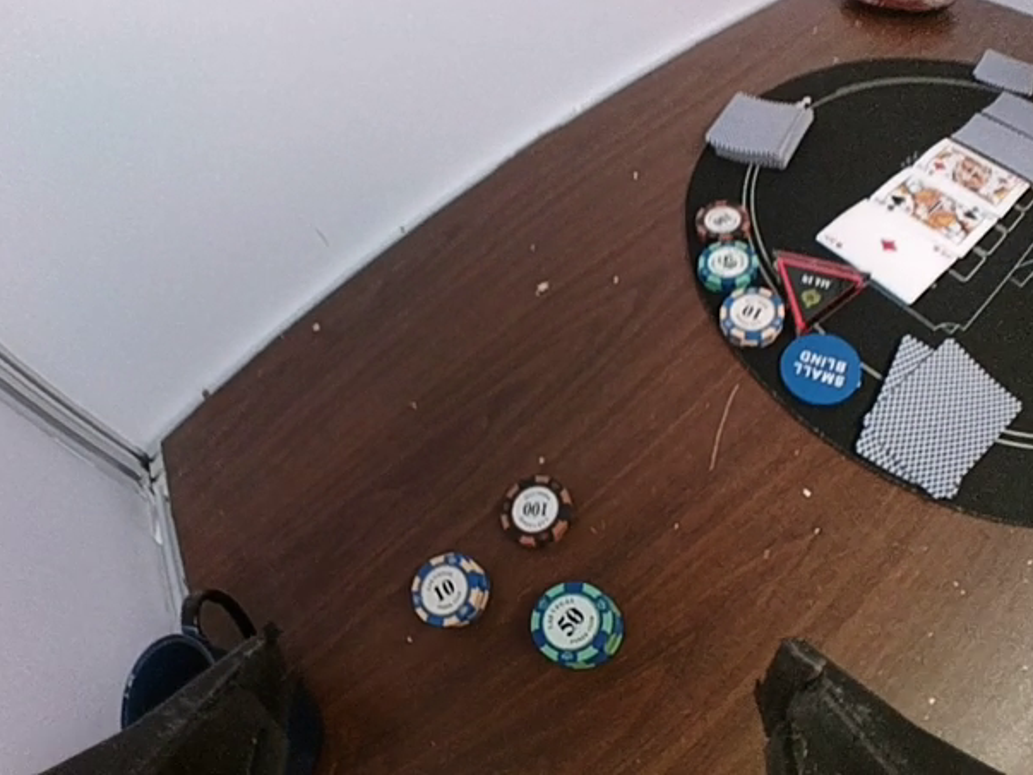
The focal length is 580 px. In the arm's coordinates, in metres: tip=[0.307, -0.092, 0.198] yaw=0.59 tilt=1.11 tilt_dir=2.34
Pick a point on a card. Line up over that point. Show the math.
Card: at (951, 222)
Where the gripper would land: (661, 725)
Offset right in the image ≈ 0.257 m
Offset up in the image ≈ 0.271 m
Image right, in the arm's axes = (cos(yaw), sin(yaw)) = (cos(0.59), sin(0.59)) = (0.831, 0.556)
Image up, in the arm's axes = (-sin(yaw), cos(yaw)) = (-0.556, 0.831)
Move = offset right × image right + offset up × image up = 0.257 × (0.831, 0.556) + 0.271 × (-0.556, 0.831) = (0.063, 0.368) m
Goal = tip + move = (0.307, -0.092) + (0.063, 0.368) = (0.370, 0.276) m
Distance to move = √(0.063² + 0.368²) = 0.373 m
Lined up already (within 0.02 m)? 0.373 ≥ 0.02, so no
